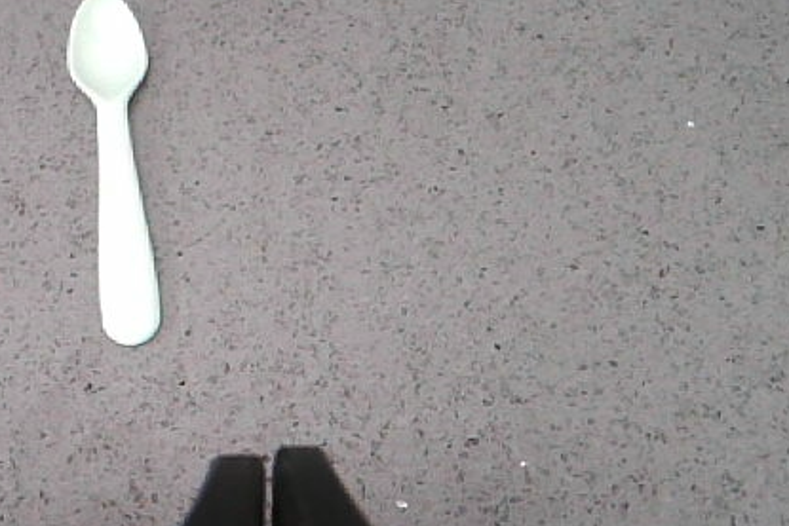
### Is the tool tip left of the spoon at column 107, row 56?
Nope.

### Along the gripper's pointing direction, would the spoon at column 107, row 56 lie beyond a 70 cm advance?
Nope.

